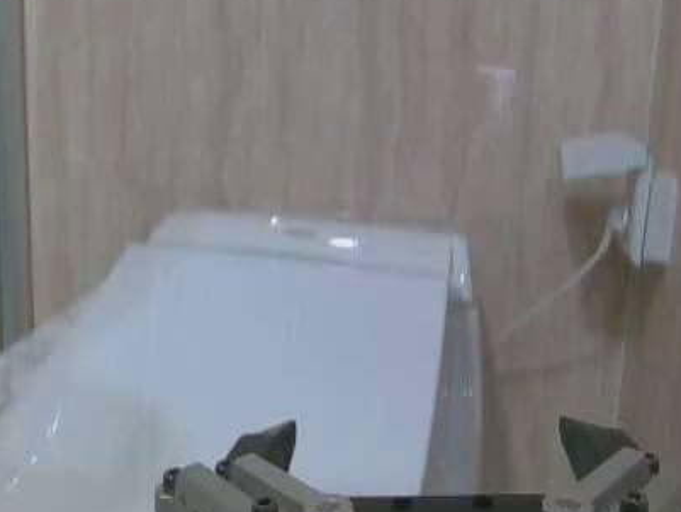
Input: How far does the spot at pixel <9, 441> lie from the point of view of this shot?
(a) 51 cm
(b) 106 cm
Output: (a)
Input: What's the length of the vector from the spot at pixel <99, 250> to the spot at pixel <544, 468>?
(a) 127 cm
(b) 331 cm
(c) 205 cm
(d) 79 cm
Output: (d)
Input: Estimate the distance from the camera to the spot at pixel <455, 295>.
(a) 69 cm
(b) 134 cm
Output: (a)
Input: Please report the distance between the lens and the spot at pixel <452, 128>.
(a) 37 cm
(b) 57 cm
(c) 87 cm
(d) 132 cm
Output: (c)
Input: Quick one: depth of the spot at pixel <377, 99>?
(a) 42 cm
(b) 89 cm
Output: (b)
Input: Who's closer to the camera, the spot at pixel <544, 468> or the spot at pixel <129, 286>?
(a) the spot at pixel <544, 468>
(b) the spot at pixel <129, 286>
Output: (b)
